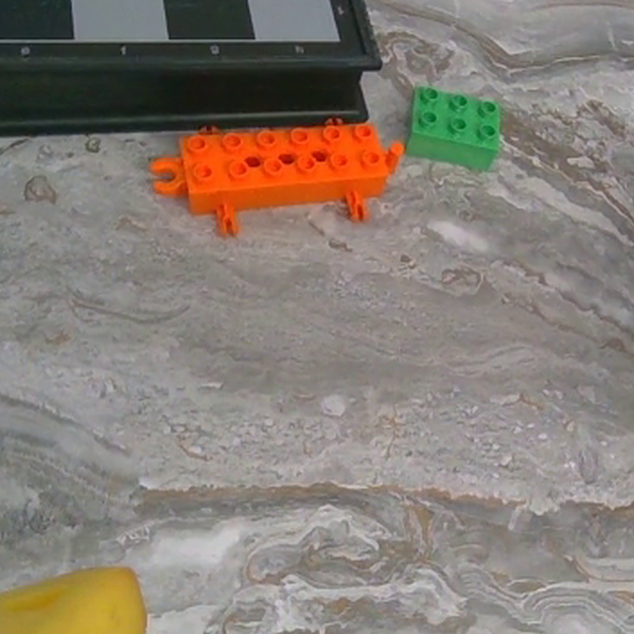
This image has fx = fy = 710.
Prompt: Is this statement true or false: the green brick at pixel (453,124) is not to the left of the orange brick at pixel (290,167)?
Response: True

Prompt: If you subtract the horizontal image position of the green brick at pixel (453,124) from that of the orange brick at pixel (290,167), measured from the left edge, is the result positive?
Response: No

